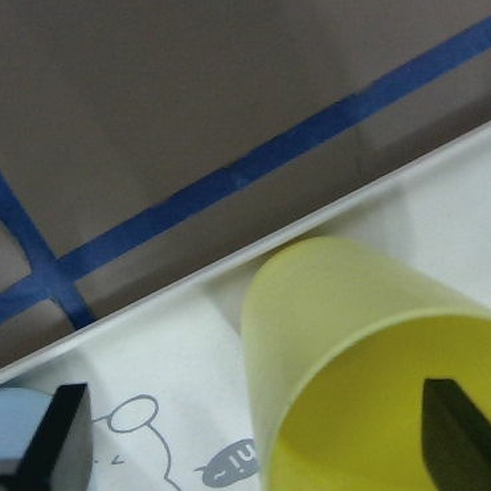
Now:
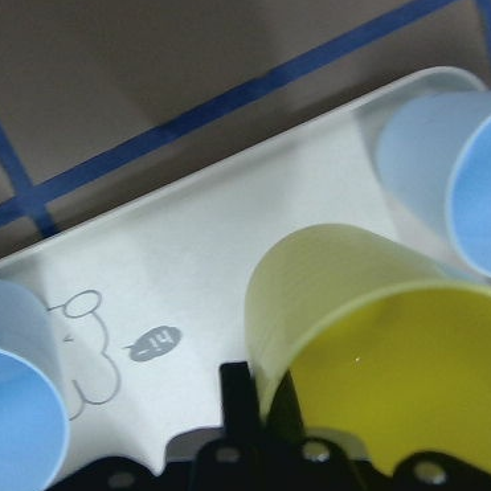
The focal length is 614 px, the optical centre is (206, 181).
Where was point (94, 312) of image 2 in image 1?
[150, 424]
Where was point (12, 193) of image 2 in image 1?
[28, 270]
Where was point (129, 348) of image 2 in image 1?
[200, 470]
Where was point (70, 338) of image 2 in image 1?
[120, 459]
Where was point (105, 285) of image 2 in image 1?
[162, 387]
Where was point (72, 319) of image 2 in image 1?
[120, 434]
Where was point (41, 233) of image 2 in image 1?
[70, 322]
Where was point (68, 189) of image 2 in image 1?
[103, 261]
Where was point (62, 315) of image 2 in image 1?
[107, 429]
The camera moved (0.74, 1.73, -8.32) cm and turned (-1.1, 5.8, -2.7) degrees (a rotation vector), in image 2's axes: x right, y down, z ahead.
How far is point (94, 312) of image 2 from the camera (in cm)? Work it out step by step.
Same point in image 1: (150, 424)
Lens distortion: small
With the camera's turn undone = (150, 424) rotated by (1.1, -5.8, 2.7) degrees = (76, 410)
Parallax in y = 410 − 312 = 98 px
Pixels from centre = 410 − 181 = 229 px
Depth = (focal length × move down − pixels from centre × move ahead) / parallax = (614 × 1.73 − 229 × (-8.32)) / 98 = (1062.22 − (-1905.28)) / 98 = 2967.5 / 98 = 30.3 cm
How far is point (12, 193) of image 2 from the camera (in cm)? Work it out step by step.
Same point in image 1: (28, 270)
Lens distortion: small
With the camera's turn undone = (28, 270) rotated by (1.1, -5.8, 2.7) degrees = (-45, 251)
Parallax in y = 251 − 193 = 58 px
Pixels from centre = 251 − 181 = 70 px
Depth = (focal length × move down − pixels from centre × move ahead) / parallax = (614 × 1.73 − 70 × (-8.32)) / 58 = (1062.22 − (-582.4)) / 58 = 1644.62 / 58 = 28.4 cm
